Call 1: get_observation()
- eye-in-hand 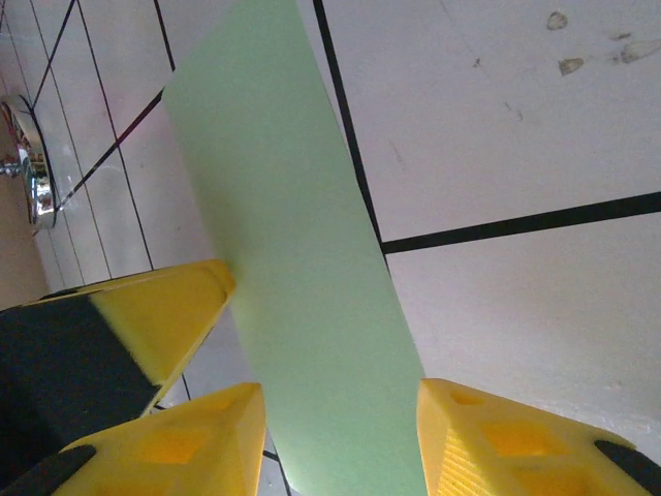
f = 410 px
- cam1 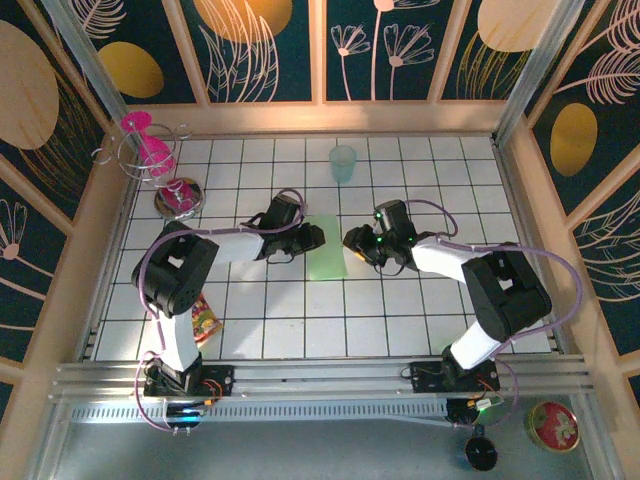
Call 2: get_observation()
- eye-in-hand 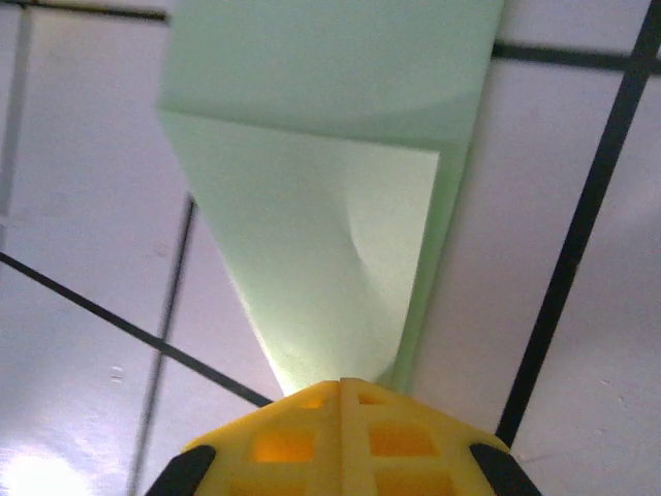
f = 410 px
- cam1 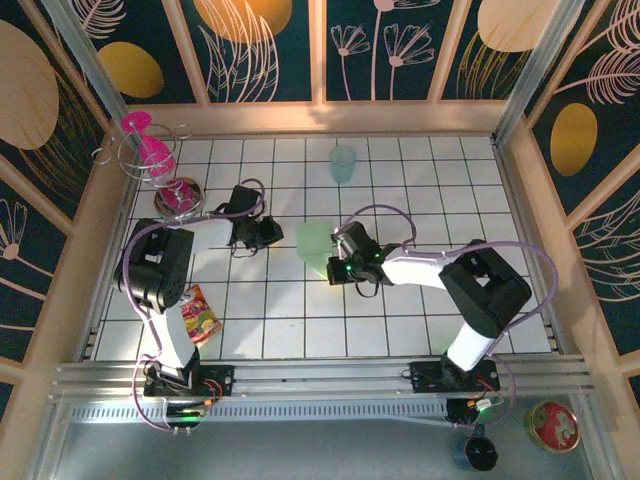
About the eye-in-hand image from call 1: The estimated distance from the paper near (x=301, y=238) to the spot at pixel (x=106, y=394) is 0.08m.
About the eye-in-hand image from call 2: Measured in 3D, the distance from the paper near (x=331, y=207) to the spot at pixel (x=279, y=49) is 0.05m.
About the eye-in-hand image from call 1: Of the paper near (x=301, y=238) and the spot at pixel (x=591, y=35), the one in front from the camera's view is the spot at pixel (x=591, y=35).
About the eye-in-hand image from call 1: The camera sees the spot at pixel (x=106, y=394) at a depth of 0.12m.
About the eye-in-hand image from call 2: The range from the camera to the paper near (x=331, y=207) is 0.10m.
